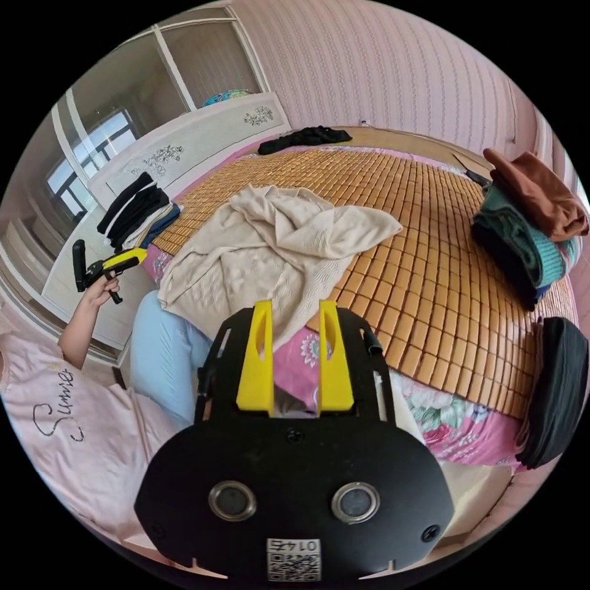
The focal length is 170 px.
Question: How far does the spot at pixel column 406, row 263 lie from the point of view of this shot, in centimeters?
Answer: ~28.0 centimeters

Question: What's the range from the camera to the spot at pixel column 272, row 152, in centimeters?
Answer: ~91.0 centimeters

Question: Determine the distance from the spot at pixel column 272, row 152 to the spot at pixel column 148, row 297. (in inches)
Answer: ~44.7 inches

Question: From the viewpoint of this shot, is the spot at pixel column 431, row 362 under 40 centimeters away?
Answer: yes

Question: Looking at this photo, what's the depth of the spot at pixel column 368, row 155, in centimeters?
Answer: ~59.1 centimeters

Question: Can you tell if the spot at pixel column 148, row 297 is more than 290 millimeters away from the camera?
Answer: yes

